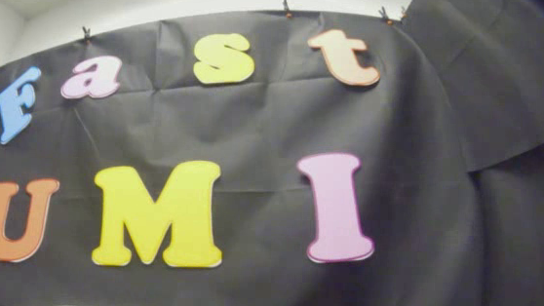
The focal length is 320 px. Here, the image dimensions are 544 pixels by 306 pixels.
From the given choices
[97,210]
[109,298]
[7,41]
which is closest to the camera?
[109,298]

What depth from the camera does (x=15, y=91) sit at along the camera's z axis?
95.4 cm

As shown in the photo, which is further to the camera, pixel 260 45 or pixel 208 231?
pixel 260 45

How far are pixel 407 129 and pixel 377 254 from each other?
0.41m

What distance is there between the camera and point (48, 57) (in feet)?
3.48

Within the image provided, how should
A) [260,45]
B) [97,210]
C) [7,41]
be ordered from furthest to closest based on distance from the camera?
1. [7,41]
2. [260,45]
3. [97,210]

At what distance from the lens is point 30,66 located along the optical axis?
1034 mm

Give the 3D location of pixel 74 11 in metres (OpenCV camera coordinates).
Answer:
(-0.981, -1.052, 1.396)

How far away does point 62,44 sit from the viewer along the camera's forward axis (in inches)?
43.65

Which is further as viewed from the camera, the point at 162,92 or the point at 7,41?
the point at 7,41

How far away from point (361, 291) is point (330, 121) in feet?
1.68

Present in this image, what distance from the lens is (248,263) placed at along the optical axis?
0.70 m

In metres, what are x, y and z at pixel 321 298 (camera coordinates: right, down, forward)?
(0.138, 0.374, 0.668)

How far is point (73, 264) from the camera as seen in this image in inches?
26.17

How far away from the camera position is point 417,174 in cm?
80.1

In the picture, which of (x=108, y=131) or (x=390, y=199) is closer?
(x=390, y=199)

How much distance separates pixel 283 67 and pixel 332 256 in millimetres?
659

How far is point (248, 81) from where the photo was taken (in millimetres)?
967

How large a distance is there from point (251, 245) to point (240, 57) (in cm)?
67.9

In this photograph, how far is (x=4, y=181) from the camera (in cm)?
76.6

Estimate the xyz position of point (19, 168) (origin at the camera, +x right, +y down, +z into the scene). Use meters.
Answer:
(-0.822, 0.001, 0.795)

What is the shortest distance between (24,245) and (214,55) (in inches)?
36.66

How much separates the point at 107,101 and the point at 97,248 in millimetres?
552
